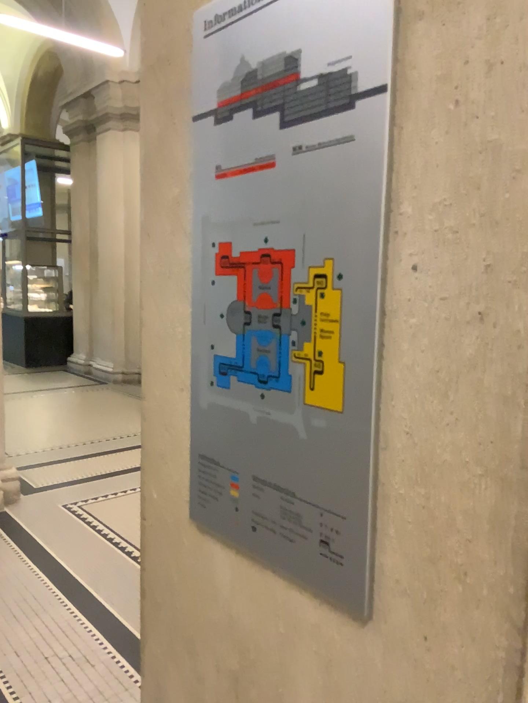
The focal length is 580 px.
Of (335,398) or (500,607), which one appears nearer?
(500,607)

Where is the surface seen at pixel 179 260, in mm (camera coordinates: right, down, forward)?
(-158, -156, 1087)

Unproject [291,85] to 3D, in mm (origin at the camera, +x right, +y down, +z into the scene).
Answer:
(41, -371, 831)

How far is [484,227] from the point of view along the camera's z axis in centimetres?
63

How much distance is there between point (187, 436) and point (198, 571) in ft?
0.85

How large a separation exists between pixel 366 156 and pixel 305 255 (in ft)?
0.53

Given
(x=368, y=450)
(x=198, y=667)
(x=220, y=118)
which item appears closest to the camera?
(x=368, y=450)

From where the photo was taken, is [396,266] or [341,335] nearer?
[396,266]

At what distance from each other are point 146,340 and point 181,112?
45 centimetres

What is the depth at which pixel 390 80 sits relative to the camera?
2.33ft

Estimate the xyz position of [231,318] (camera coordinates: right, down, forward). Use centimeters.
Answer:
(-5, -4, 96)

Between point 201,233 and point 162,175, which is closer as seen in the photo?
point 201,233

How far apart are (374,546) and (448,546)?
113 mm

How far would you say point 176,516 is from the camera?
1.15 metres

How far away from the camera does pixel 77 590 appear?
3.00 meters

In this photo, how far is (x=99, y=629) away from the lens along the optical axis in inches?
105

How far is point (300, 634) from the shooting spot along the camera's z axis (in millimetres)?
896

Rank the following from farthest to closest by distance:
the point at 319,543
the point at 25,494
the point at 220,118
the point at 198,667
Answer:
the point at 25,494
the point at 198,667
the point at 220,118
the point at 319,543

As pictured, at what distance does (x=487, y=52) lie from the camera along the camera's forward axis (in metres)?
0.62

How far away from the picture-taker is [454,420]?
671 millimetres

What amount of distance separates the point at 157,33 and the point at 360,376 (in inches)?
32.0

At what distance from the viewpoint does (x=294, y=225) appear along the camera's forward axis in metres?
0.84

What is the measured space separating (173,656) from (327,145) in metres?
1.03
